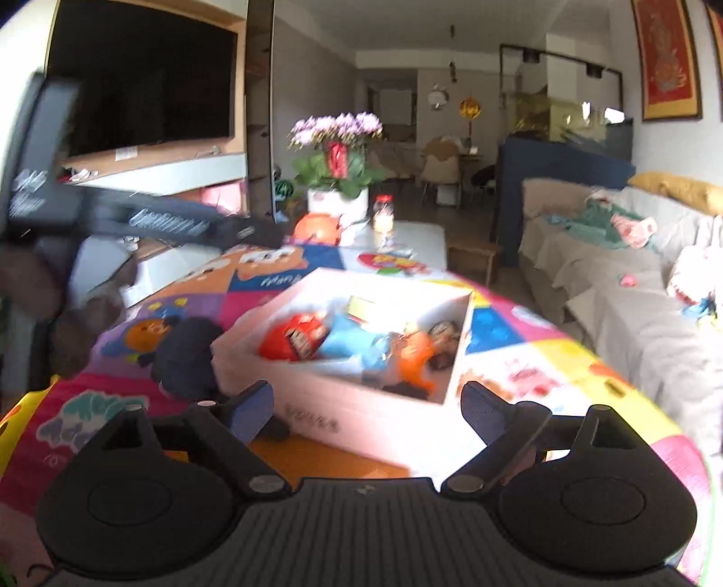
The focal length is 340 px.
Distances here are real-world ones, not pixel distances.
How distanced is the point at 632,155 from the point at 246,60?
3029mm

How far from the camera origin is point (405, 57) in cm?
446.6

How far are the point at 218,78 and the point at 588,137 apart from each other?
270.4 cm

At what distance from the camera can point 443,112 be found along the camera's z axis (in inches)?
190.46

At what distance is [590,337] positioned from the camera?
2.684ft

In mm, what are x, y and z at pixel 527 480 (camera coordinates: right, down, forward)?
(30, 33, 52)

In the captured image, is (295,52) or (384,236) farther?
(295,52)

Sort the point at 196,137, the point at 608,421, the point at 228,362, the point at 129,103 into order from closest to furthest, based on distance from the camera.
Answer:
the point at 608,421 → the point at 228,362 → the point at 129,103 → the point at 196,137

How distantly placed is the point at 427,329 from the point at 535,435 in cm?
31.7

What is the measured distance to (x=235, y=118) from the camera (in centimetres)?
222.1

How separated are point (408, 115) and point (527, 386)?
594.6 centimetres

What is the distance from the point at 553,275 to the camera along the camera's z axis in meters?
1.225

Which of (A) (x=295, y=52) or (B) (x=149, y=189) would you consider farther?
(A) (x=295, y=52)

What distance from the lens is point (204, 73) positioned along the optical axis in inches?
69.46

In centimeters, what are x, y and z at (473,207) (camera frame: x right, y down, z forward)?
(133.4, -121.8, 397.1)

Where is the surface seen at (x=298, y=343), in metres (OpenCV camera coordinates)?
(-0.067, 0.038, 0.319)

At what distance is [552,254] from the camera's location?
1277mm

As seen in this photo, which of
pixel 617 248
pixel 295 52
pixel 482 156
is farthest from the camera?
pixel 482 156

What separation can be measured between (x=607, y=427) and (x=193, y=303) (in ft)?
1.674

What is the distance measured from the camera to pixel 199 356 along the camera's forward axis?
10.92 inches

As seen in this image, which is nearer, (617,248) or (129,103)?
(617,248)

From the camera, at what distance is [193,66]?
1.649 meters

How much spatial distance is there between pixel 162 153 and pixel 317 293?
2054mm
